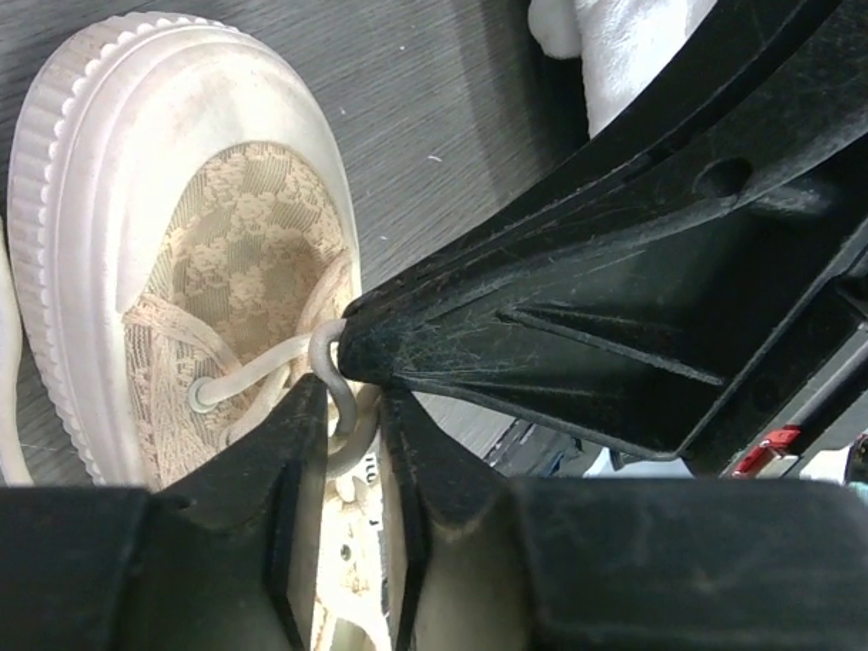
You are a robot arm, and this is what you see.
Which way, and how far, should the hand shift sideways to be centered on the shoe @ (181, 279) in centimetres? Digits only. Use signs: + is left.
4.3
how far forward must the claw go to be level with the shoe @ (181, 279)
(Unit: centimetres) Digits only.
2.6
